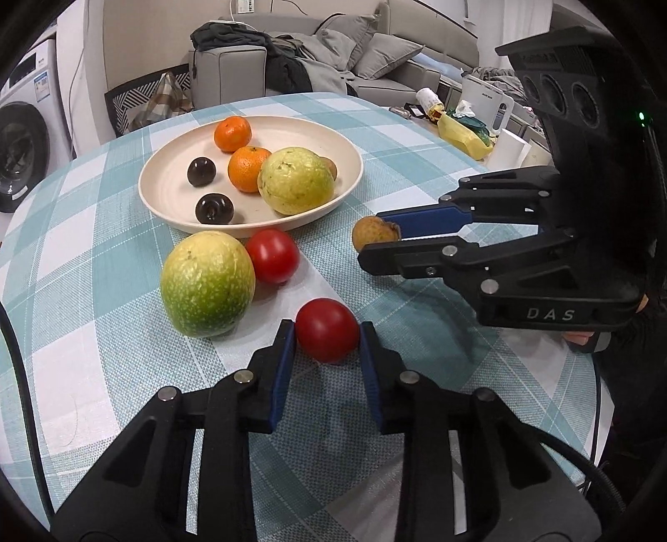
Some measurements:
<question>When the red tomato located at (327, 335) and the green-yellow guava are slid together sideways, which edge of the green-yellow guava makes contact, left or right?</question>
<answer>right</answer>
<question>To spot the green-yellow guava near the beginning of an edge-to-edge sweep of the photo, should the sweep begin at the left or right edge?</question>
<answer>left</answer>
